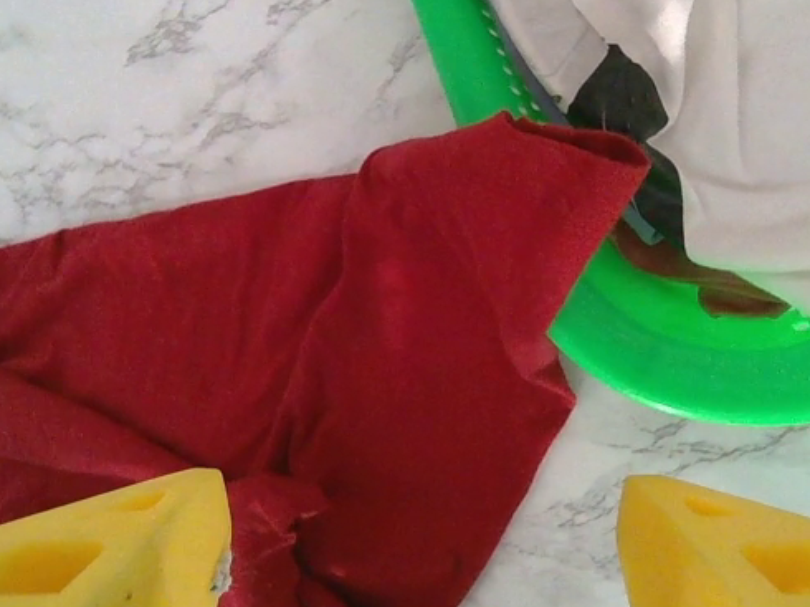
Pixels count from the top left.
**Estimate how far the green basket at pixel (686, 358) sits to the left or right of the gripper tips. Reply in plain English.**
72 mm right, approximately.

**What's the z-distance of the green basket at pixel (686, 358) from the camera? Reply in plain English.**
178 mm, roughly.

